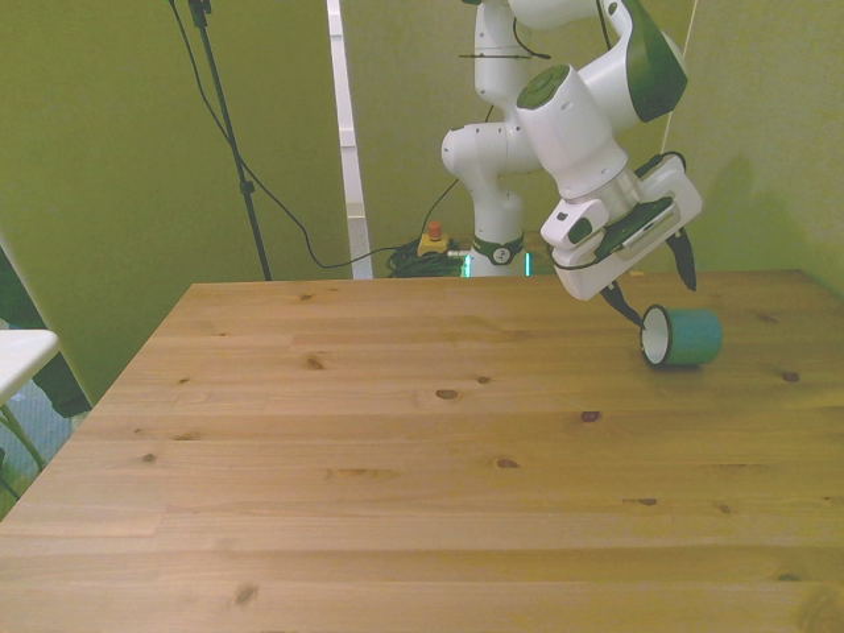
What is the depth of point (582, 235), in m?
0.614
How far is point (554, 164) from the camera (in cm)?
59.1
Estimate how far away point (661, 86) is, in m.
0.575
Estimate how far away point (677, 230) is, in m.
0.659
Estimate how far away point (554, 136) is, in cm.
56.7
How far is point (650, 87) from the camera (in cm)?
57.9
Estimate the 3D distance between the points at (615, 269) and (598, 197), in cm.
10.7
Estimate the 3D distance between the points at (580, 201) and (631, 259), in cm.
11.0
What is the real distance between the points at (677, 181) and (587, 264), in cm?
14.5
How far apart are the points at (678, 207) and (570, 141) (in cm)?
18.2
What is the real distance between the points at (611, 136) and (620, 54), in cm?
10.0
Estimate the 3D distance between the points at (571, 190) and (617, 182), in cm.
5.1
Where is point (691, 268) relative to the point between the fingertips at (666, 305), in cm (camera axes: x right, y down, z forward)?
2.1, -4.8, -2.5
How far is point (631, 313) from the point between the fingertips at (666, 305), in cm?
6.1
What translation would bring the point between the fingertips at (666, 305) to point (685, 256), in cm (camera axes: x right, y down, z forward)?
0.9, -6.3, -3.3
